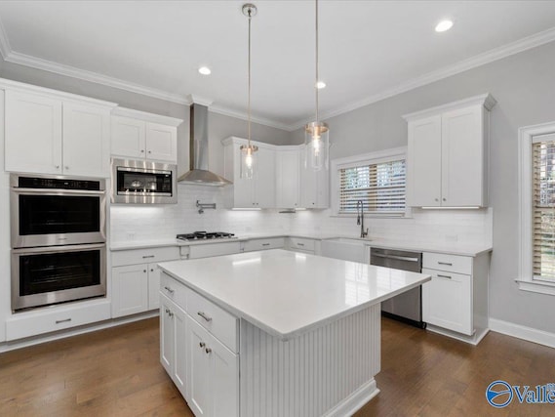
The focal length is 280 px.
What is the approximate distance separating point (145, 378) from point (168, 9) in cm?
304

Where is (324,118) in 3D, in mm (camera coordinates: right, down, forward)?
(826, -1590, 4945)

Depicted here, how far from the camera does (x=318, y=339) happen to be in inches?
62.6

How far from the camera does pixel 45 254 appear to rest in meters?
2.74

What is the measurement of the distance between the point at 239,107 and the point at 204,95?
0.69 metres

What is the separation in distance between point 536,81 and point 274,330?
3613 millimetres

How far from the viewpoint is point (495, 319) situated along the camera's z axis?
3.05 meters

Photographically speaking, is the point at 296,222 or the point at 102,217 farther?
the point at 296,222

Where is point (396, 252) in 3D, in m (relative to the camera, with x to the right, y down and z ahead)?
(1.40, 0.51, 3.29)

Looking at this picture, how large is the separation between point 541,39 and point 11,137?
5177 millimetres

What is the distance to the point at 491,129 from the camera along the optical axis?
3.08 meters

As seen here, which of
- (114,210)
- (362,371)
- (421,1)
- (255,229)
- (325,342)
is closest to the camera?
(325,342)

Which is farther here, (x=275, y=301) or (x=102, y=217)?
(x=102, y=217)

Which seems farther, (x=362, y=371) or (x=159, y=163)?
(x=159, y=163)

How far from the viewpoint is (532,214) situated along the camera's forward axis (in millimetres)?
2834

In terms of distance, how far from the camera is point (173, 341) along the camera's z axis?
2.00m

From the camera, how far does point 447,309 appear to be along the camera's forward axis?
2.90 metres

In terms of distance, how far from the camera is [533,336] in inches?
110

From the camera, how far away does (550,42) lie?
2.73m

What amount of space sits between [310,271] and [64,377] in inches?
84.9

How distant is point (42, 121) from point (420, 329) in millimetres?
4514

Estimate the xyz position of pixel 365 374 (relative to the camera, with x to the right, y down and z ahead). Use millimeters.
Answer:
(610, 1152, 1947)

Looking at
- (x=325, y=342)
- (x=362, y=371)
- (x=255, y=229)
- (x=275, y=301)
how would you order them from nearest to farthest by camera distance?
(x=275, y=301), (x=325, y=342), (x=362, y=371), (x=255, y=229)
